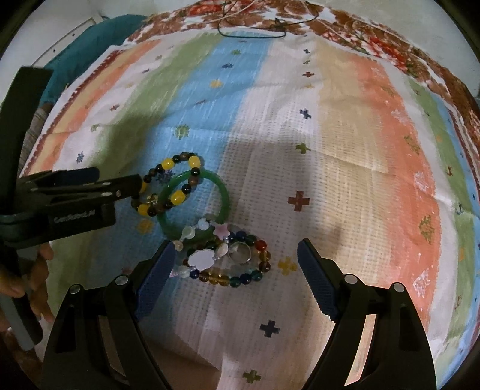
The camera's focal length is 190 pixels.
Q: Width of the white cloud-shaped charm greater than 0.01 metres? Reply YES or NO.
A: YES
Q: Guess how far the white cloud-shaped charm is from the lens. (in m) Number only.
A: 0.145
